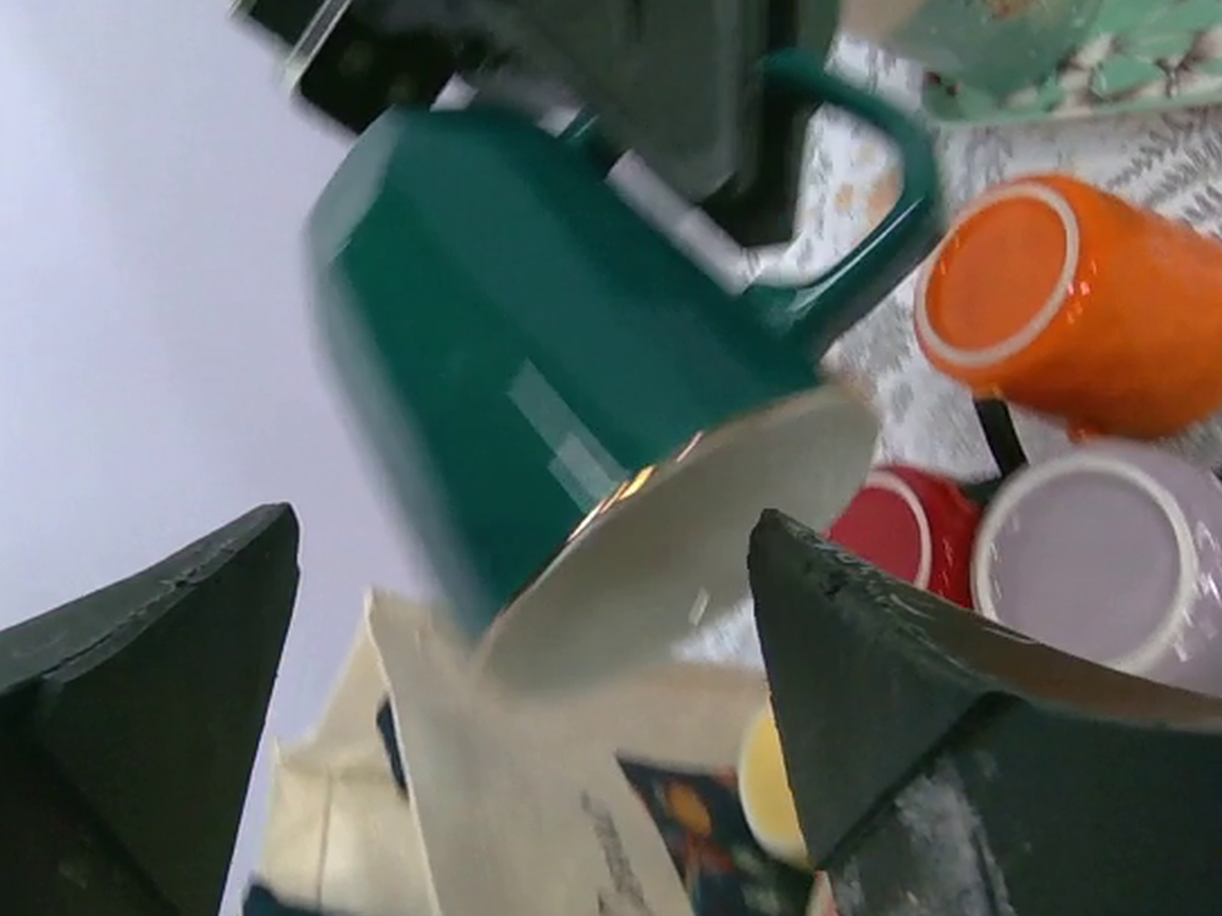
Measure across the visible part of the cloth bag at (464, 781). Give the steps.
True size: about 20.5 cm
Endpoints: (296, 747), (754, 842)
Size in pixels = sqrt((754 - 296)^2 + (842 - 747)^2) = 468 px
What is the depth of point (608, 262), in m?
0.152
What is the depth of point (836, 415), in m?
0.144
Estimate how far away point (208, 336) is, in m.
0.588
